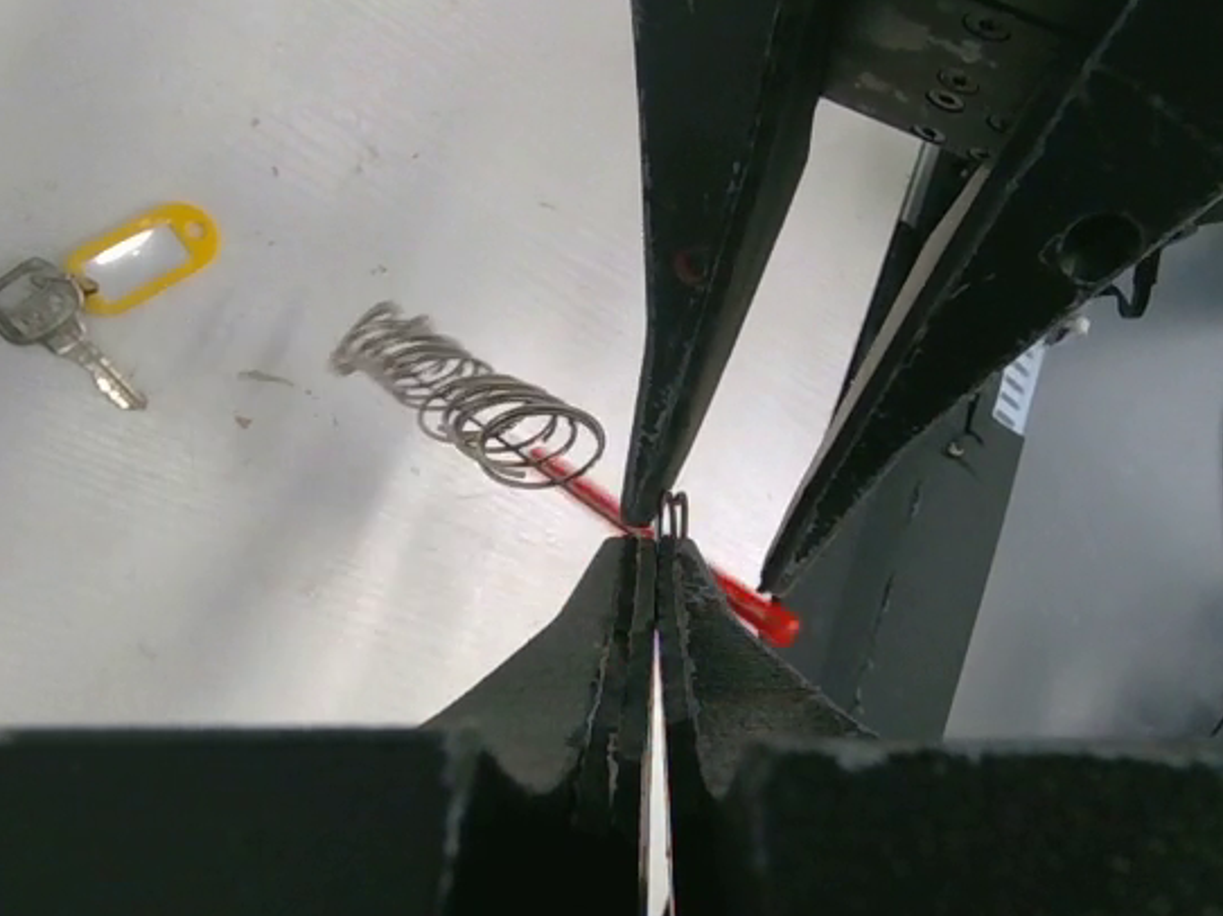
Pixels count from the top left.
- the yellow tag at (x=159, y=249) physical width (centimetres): 2.3
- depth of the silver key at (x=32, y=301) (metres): 0.290
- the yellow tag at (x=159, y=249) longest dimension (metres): 0.040
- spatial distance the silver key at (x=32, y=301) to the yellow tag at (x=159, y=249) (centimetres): 4.0
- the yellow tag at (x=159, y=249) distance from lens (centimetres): 31.1
